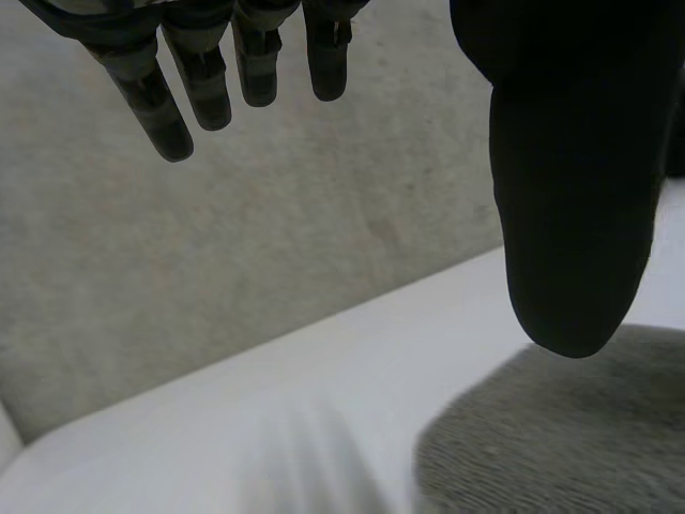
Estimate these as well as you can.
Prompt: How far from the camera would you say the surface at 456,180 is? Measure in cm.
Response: 70.8

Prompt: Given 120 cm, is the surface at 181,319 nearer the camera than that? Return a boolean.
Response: True

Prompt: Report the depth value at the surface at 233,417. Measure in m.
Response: 0.445

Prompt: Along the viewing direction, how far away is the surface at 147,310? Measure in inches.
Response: 24.1

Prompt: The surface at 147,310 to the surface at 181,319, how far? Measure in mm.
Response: 50

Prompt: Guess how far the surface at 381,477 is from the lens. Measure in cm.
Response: 29.0

